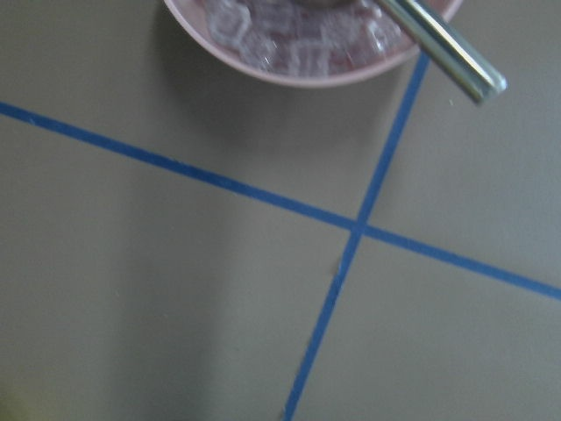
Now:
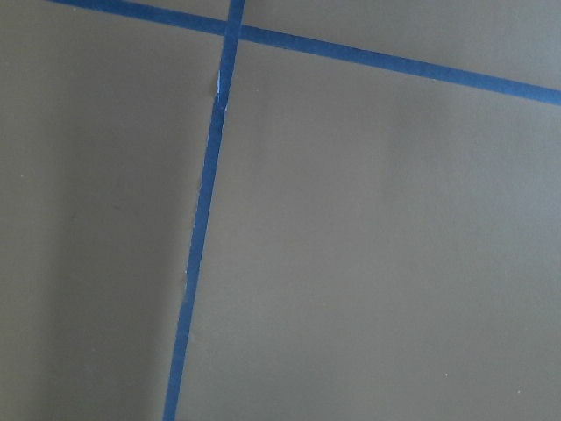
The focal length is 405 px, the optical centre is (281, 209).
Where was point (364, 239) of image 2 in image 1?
[435, 405]
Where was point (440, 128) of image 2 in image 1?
[512, 326]
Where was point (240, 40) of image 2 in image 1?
[363, 236]
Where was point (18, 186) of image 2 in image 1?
[162, 321]
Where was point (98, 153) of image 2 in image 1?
[232, 305]
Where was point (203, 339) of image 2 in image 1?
out of view
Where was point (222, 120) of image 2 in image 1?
[337, 295]
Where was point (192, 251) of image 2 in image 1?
[292, 393]
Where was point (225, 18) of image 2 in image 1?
[355, 218]
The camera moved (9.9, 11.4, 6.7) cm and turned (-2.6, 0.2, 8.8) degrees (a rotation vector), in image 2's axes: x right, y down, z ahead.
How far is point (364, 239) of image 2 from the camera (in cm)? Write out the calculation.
Match in image 1: (435, 405)
Lens distortion: small
Without the rotation = (435, 405) rotated by (2.6, -0.2, -8.8) degrees = (457, 358)
Parallax in y = 358 - 239 = 119 px
Pixels from centre = 358 - 209 = 149 px
Depth = (focal length * move down - pixels from centre * move ahead) / parallax = (405 * 11.4 - 149 * 6.7) / 119 = (4617 - 998.3) / 119 = 3618.7 / 119 = 30.4 cm
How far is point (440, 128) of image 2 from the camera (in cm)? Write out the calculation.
Match in image 1: (512, 326)
Lens distortion: small
Without the rotation = (512, 326) rotated by (2.6, -0.2, -8.8) degrees = (521, 270)
Parallax in y = 270 - 128 = 142 px
Pixels from centre = 270 - 209 = 61 px
Depth = (focal length * move down - pixels from centre * move ahead) / parallax = (405 * 11.4 - 61 * 6.7) / 142 = (4617 - 408.7) / 142 = 4208.3 / 142 = 29.6 cm
